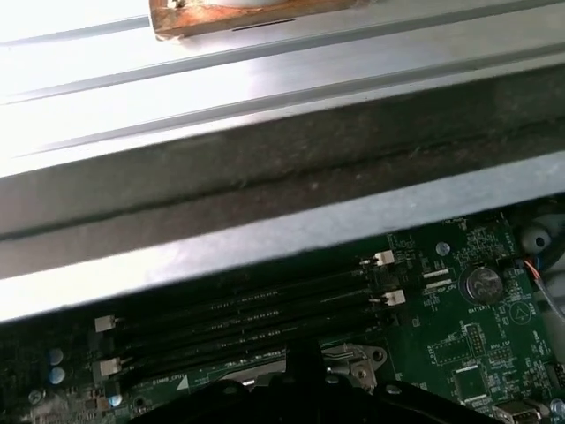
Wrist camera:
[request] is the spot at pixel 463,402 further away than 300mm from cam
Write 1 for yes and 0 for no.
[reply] 0
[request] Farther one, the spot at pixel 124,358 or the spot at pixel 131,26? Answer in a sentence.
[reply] In terms of distance to the camera, between the spot at pixel 124,358 and the spot at pixel 131,26 the larger belongs to the spot at pixel 131,26.
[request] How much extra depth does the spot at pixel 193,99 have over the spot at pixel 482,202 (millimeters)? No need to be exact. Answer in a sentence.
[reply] Compared with the spot at pixel 482,202, the spot at pixel 193,99 is farther from the lens by 181mm.
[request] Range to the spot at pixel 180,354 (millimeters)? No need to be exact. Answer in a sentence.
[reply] The spot at pixel 180,354 appears at a camera distance of 181mm.
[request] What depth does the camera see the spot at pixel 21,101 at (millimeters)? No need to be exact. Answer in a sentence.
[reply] The spot at pixel 21,101 is at a depth of 227mm.
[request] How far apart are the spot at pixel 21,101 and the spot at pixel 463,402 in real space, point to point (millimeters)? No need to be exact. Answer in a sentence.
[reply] A string stretched from the spot at pixel 21,101 to the spot at pixel 463,402 would measure 322mm.
